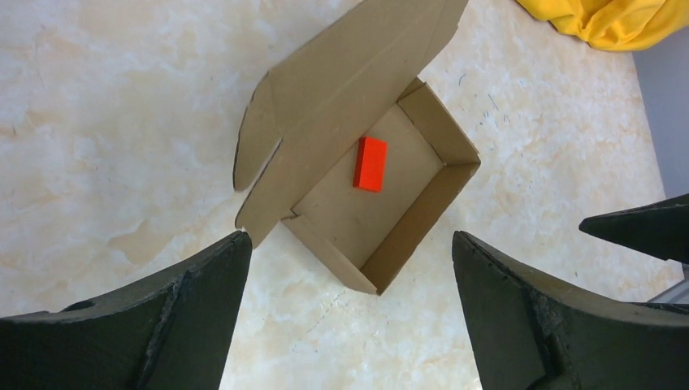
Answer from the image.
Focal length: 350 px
Would translating the red block at (369, 172) in the image's +x direction increase its horizontal distance from the gripper? Return a boolean.
True

If the box at (343, 93) marks the destination, how far should the red block at (369, 172) travel left/right, up/down and forward/back as the camera sees it?
2.2 cm to the left, 3.9 cm up, 12.9 cm back.

